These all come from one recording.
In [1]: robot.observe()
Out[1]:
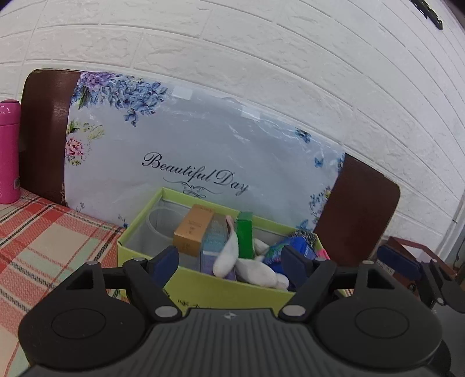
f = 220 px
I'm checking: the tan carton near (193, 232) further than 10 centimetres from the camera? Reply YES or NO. YES
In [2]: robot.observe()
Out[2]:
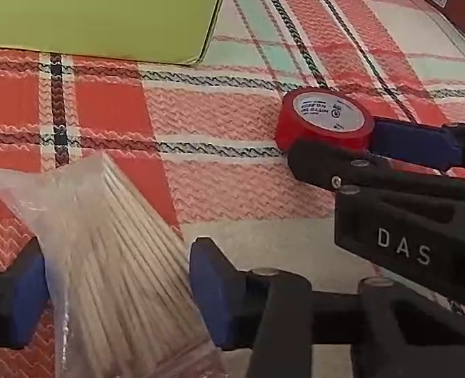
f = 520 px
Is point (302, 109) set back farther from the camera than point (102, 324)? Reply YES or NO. YES
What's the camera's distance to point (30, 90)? 21.6 centimetres
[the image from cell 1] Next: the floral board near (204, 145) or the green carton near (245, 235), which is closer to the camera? the green carton
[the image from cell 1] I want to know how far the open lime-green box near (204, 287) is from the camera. 20.5 centimetres
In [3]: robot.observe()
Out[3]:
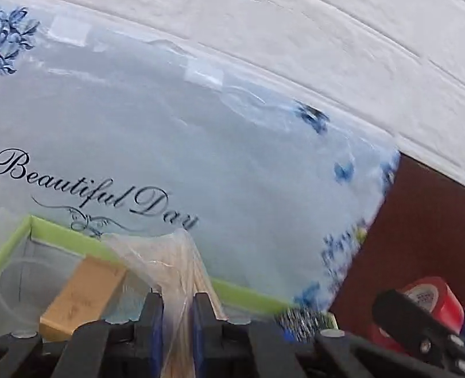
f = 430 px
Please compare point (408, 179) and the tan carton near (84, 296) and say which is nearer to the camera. the tan carton near (84, 296)
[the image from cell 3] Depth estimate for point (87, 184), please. 32.4 centimetres
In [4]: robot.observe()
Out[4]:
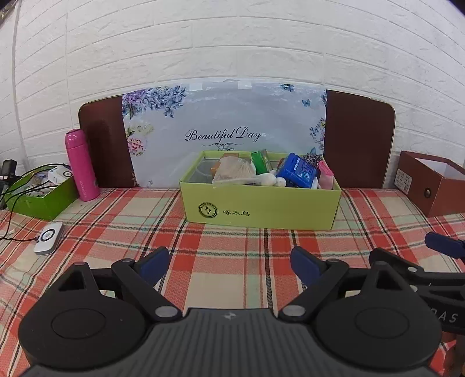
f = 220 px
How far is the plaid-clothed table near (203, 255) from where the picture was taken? 33.8 centimetres
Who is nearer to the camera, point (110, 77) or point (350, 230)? point (350, 230)
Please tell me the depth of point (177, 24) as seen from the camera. 37.3 centimetres
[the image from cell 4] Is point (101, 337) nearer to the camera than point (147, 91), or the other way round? point (101, 337)
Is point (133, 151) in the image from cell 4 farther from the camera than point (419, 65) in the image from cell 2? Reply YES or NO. YES
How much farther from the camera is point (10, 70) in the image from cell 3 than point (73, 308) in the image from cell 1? 23.1 centimetres
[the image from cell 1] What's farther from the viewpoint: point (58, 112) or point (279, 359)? point (58, 112)
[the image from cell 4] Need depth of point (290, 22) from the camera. 35.5 centimetres
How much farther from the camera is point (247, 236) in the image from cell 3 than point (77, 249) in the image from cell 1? 10.6 centimetres
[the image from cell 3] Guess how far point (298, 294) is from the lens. 39.1 centimetres
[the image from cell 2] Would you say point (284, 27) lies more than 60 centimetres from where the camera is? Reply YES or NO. NO
